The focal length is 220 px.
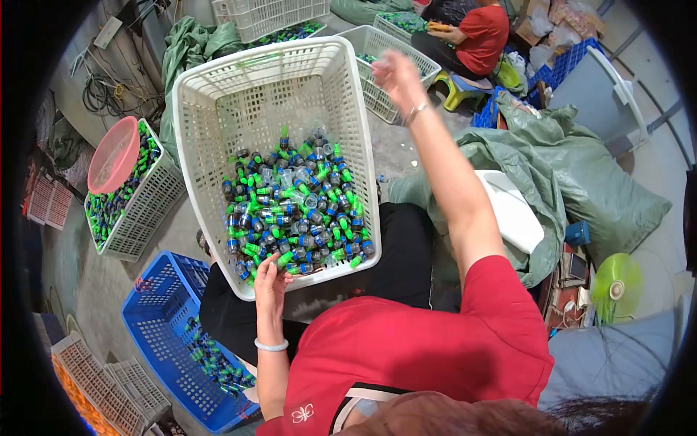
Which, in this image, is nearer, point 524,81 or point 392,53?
point 392,53

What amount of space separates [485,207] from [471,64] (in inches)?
49.16

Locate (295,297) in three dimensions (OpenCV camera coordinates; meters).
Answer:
(-0.290, 0.333, 0.901)

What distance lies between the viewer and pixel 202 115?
46.5 cm

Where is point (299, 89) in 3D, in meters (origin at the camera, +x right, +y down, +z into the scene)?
(-0.214, -0.445, 0.643)

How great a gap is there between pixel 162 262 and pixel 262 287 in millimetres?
509

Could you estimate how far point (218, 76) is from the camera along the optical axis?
1.216ft

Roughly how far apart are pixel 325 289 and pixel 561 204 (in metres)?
0.935

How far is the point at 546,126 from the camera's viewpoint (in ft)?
2.077

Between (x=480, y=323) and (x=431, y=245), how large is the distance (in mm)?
378

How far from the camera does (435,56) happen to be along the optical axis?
115.5 cm

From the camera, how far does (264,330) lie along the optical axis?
1.285ft

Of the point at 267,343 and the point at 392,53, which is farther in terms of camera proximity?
the point at 267,343

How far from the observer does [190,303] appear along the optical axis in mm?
740

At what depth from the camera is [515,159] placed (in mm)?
551

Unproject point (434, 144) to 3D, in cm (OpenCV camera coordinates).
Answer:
(11.3, -12.0, 32.7)

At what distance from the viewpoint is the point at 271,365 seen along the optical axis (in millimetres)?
364

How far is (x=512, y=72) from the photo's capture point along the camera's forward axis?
53.18 inches

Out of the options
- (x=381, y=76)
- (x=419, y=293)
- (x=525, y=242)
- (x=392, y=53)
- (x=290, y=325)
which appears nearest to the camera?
(x=392, y=53)

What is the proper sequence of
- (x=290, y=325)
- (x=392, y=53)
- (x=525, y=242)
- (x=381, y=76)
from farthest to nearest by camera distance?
(x=290, y=325) → (x=525, y=242) → (x=381, y=76) → (x=392, y=53)

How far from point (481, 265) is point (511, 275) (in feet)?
0.147

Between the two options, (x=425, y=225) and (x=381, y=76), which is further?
(x=425, y=225)

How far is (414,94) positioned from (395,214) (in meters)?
0.337
